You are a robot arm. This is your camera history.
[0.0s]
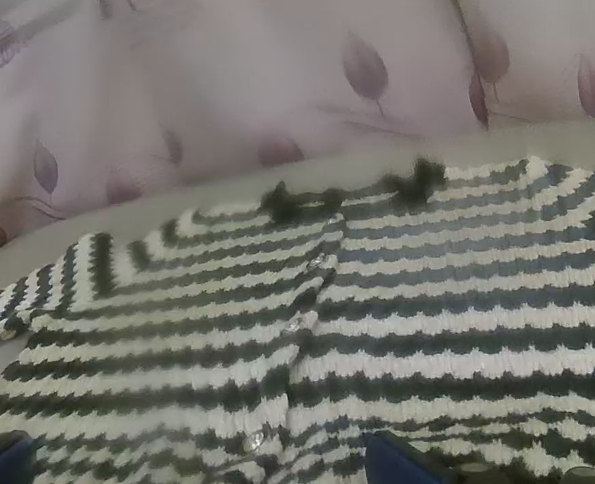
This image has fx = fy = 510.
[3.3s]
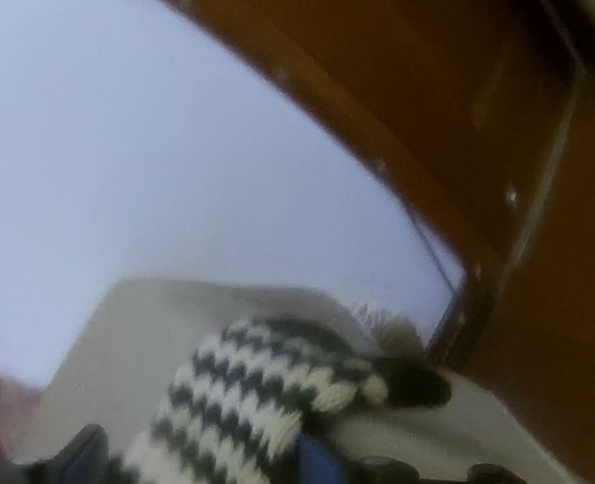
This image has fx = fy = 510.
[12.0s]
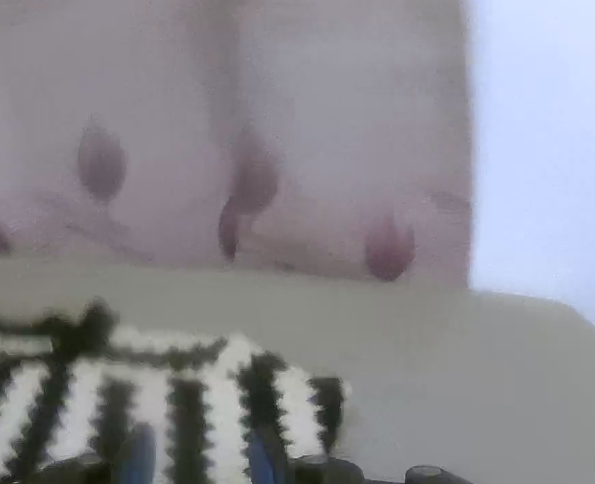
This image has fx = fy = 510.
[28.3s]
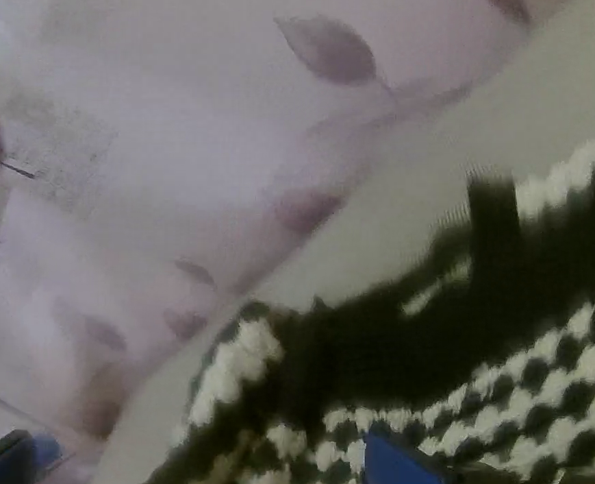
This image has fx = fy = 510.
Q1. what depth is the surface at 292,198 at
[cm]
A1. 49.8 cm.

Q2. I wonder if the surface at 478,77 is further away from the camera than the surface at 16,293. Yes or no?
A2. No.

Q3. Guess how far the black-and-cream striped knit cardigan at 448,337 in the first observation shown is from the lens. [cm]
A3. 26.7 cm.

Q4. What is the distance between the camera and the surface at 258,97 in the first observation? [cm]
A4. 65.6 cm.

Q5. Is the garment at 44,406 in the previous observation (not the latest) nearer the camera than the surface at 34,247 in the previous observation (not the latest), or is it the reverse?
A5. The garment at 44,406 in the previous observation (not the latest).

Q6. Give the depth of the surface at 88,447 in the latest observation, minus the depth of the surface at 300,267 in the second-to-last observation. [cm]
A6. 27.5 cm.

